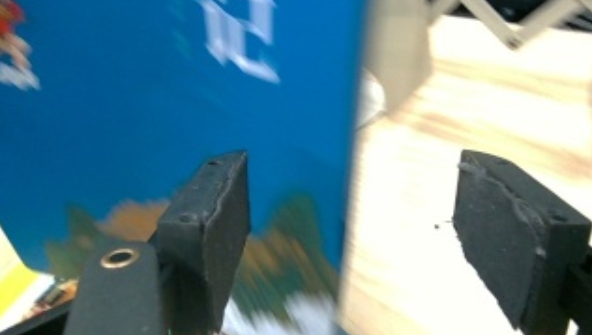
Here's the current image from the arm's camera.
Q1. Camera distance of point [214, 305]?
A1. 7.1 centimetres

Q2. Camera distance of point [379, 244]?
A2. 28.1 centimetres

Q3. Camera distance of point [340, 326]?
A3. 24.7 centimetres

Q4. Camera distance of point [506, 77]?
A4. 37.3 centimetres

Q5. Camera distance of point [405, 158]?
A5. 33.5 centimetres

Q6. Camera distance of point [536, 244]?
A6. 6.8 centimetres

Q7. How far would I have to move to get from point [506, 77] to point [340, 326] in a straight line?
A7. 28.2 centimetres

Q8. Point [390, 75]: more than 70 centimetres from the lens or not? Yes or no?
A8. no

